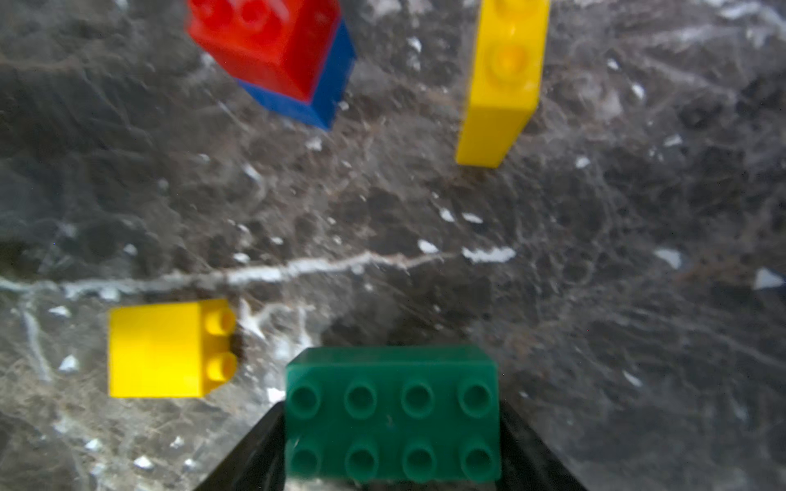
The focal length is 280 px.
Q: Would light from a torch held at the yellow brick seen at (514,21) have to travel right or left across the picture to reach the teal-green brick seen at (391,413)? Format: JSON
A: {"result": "left"}
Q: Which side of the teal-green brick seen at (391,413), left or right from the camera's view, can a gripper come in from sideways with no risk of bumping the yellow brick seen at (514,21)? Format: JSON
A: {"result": "left"}
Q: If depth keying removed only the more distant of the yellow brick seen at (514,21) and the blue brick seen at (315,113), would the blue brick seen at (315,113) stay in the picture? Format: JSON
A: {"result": "no"}
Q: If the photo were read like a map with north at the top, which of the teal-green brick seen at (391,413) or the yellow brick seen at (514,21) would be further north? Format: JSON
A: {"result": "the yellow brick"}
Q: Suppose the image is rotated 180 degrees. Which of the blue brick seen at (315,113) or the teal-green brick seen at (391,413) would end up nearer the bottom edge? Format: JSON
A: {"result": "the blue brick"}
